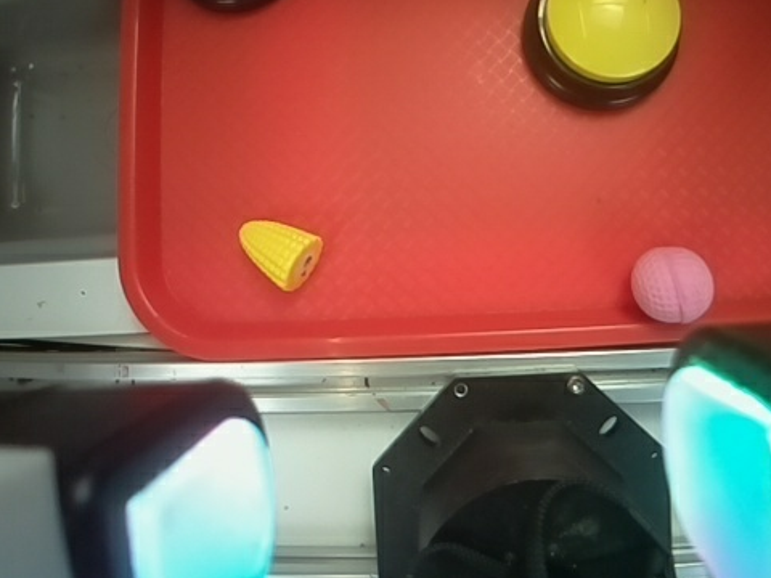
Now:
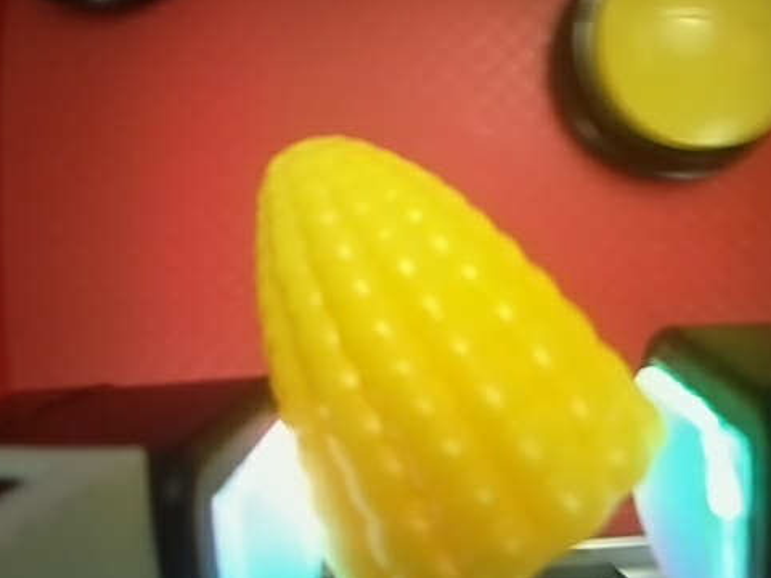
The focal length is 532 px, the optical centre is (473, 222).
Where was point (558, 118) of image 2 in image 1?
[530, 73]
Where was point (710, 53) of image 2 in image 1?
[619, 21]
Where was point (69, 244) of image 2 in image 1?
[208, 164]
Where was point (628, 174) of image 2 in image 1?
[578, 108]
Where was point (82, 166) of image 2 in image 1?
[217, 112]
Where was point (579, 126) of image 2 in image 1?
[542, 76]
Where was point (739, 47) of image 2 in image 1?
[638, 16]
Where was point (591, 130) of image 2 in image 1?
[553, 80]
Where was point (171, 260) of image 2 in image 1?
[277, 172]
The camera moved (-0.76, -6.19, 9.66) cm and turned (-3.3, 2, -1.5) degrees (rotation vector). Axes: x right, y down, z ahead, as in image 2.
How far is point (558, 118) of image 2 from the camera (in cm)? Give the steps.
In image 1: (530, 73)
Lens distortion: small
Corrected for the turn = (530, 73) rotated by (3.3, -2, 1.5) degrees = (516, 41)
Disparity in y = 41 - 118 = -77 px
Pixels from centre = 41 - 222 = -181 px
Depth = (focal length · move down - pixels from centre · move ahead) / disparity = (532 · (-6.19) - (-181) · 9.66) / (-77) = (-3293.08 - (-1748.46)) / (-77) = -1544.62 / (-77) = 20.1 cm
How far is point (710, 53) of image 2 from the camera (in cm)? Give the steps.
In image 1: (619, 21)
Lens distortion: small
Corrected for the turn = (619, 21) rotated by (3.3, -2, 1.5) degrees = (608, -9)
Disparity in x = 608 - 710 = -102 px
Pixels from centre = 608 - 473 = 135 px
Depth = (focal length · move right - pixels from centre · move ahead) / disparity = (532 · (-0.76) - 135 · 9.66) / (-102) = (-404.32 - 1304.1) / (-102) = -1708.42 / (-102) = 16.7 cm
